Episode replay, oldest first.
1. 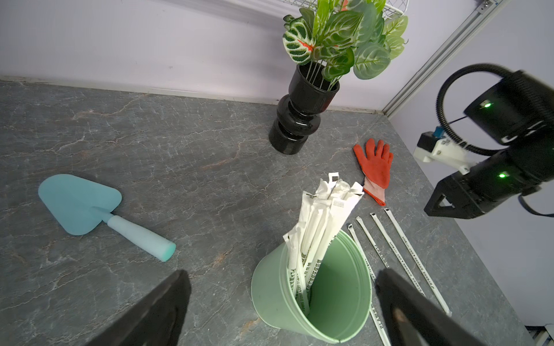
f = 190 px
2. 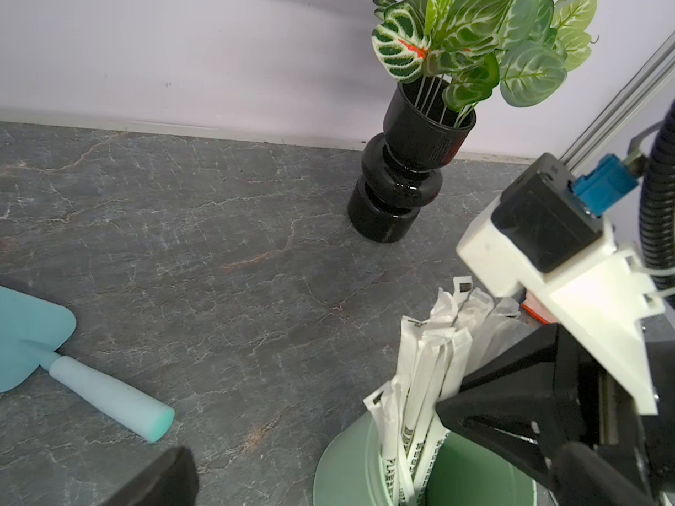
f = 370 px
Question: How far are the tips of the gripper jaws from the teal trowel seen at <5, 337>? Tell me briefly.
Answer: About 35.5 centimeters.

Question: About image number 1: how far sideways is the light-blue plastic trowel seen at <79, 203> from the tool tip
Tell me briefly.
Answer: 29.4 centimeters left, more or less.

